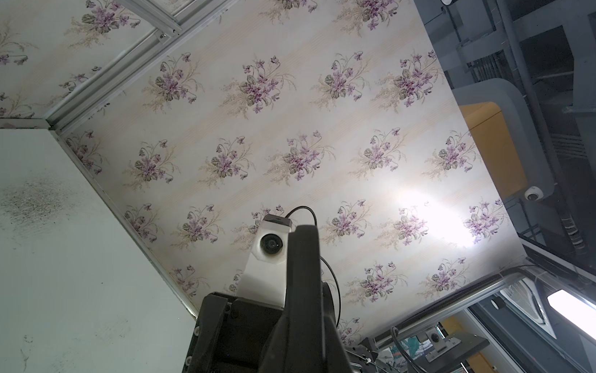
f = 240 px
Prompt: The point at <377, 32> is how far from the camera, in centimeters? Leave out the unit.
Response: 63.7

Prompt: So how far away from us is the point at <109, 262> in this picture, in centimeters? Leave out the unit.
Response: 58.6

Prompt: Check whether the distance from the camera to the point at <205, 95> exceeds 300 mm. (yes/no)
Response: Yes

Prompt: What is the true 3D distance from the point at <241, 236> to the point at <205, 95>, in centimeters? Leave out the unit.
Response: 39.7

